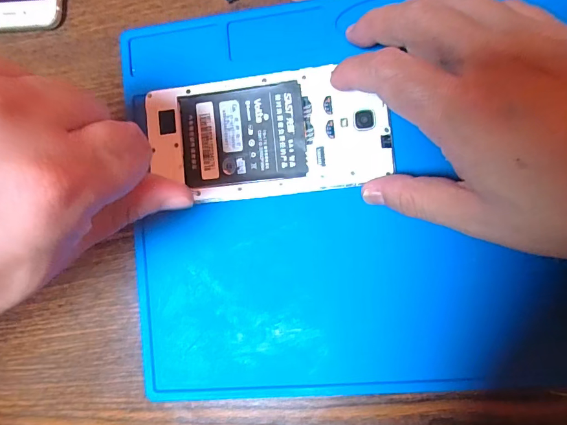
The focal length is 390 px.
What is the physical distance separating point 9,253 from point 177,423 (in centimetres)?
17.0

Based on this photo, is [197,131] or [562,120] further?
[197,131]

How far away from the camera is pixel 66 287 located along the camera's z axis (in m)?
0.245

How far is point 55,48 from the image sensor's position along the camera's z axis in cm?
25.4

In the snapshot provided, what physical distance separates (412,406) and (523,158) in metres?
0.148

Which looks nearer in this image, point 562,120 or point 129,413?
point 562,120

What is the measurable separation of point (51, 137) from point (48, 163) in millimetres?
10

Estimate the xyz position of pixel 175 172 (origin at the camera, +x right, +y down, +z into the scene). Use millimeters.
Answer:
(-64, -24, 227)

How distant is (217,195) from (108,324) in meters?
0.108

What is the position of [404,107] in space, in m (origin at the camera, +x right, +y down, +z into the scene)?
(0.053, -0.046, 0.168)

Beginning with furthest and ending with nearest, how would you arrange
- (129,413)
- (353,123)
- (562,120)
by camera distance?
(129,413) > (353,123) > (562,120)

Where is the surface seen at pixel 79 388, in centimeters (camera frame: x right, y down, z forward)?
(-12.8, 11.1, 24.3)

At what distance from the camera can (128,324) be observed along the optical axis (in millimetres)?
239

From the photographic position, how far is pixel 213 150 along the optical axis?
230 mm

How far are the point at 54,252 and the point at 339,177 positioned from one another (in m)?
0.145

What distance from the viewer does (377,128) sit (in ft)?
0.704

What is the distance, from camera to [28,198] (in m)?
0.104

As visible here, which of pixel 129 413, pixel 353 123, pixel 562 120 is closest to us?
pixel 562 120

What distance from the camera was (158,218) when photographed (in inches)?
9.36

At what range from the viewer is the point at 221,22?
9.31 inches

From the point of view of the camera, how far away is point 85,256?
0.799 feet

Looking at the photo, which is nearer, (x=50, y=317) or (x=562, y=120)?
(x=562, y=120)

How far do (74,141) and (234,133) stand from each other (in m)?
0.118
